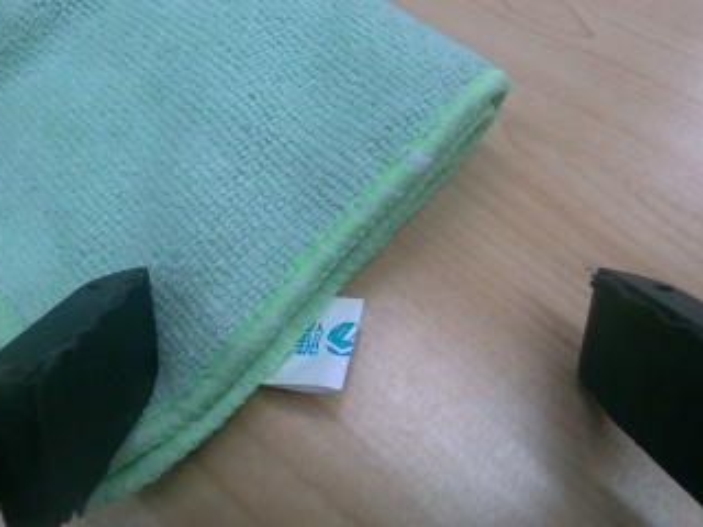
Distance, the white care tag at 321,359 to the stitched hem at 378,207?
Options: 1.5 centimetres | 3.1 centimetres | 6.2 centimetres
3.1 centimetres
Guess how far the stitched hem at 378,207 is from the lens.
Options: 8.8 centimetres | 6.0 centimetres
8.8 centimetres
Pixel 444,416 is how far from pixel 339,275?
Options: 5.0 centimetres | 3.5 centimetres
3.5 centimetres
What's the camera depth reading for pixel 16,187?
Options: 4.7 centimetres | 2.2 centimetres | 20.9 centimetres | 9.9 centimetres
9.9 centimetres
